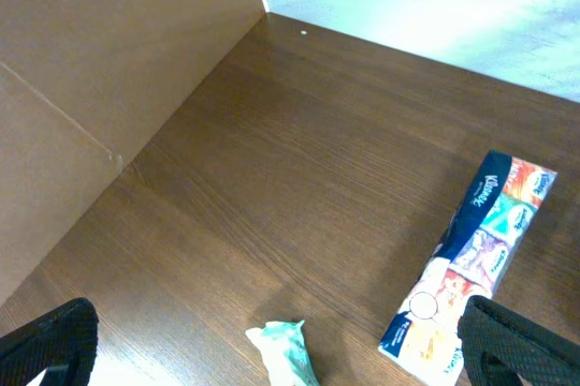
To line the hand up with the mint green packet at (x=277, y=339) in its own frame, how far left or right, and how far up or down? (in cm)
left by 1.5 cm / down by 23.5 cm
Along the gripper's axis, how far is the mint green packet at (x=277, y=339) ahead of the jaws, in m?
0.198 m
